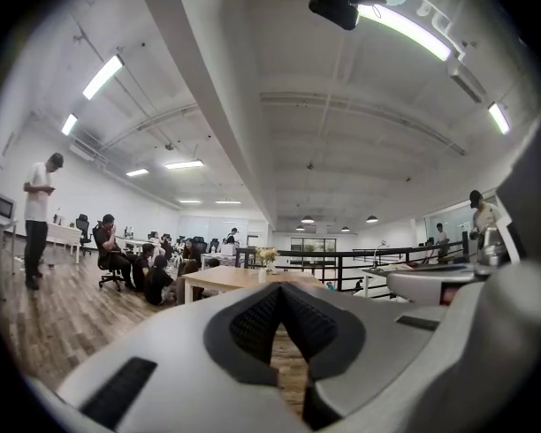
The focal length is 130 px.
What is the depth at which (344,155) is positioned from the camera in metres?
3.319

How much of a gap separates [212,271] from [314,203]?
6215 millimetres

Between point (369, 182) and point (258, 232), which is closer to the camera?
point (369, 182)

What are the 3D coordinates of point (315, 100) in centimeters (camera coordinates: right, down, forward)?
(71.6, -190.7, 171.4)

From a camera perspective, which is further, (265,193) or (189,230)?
(189,230)

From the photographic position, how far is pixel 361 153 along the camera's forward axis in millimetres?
3086

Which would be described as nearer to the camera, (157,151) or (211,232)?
(157,151)

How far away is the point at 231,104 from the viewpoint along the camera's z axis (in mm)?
1075

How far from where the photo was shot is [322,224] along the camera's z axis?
21.707 ft

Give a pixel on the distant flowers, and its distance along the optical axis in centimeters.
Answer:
(267,254), 118.1 centimeters

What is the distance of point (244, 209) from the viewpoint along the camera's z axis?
6.437 m

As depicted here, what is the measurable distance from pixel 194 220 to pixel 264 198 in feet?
15.527

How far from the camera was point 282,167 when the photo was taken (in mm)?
4216

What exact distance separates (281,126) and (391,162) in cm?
351.6

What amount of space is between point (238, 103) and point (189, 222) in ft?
21.351

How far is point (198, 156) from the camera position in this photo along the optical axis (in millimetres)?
3800

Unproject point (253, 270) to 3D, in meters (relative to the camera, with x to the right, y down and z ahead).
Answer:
(-0.217, 0.682, 1.597)

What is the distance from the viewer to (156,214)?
17.692ft
